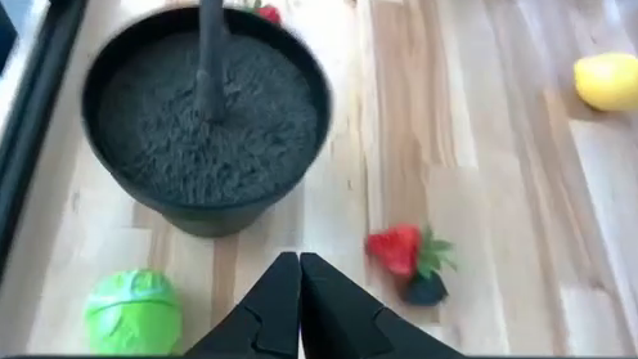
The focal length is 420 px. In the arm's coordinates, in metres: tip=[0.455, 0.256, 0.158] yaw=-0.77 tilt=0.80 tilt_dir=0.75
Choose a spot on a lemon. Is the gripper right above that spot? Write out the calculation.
Lemon: at (612, 75)
Spot straight below the gripper: (275, 346)
Offset right in the image ≈ 0.263 m
Offset up in the image ≈ 0.195 m
Image right, in the arm's axes = (cos(yaw), sin(yaw)) = (cos(-0.77), sin(-0.77)) = (0.718, -0.696)
Image up, in the arm's axes = (-sin(yaw), cos(yaw)) = (0.696, 0.718)
Move = offset right * image right + offset up * image up = 0.263 * (0.718, -0.696) + 0.195 * (0.696, 0.718) = (0.325, -0.043) m
Target = tip + move = (0.455, 0.256) + (0.325, -0.043) = (0.780, 0.213) m
Length of the move = sqrt(0.325^2 + (-0.043)^2) = 0.328 m
Lined up (within 0.02 m)? 0.328 >= 0.02, so no
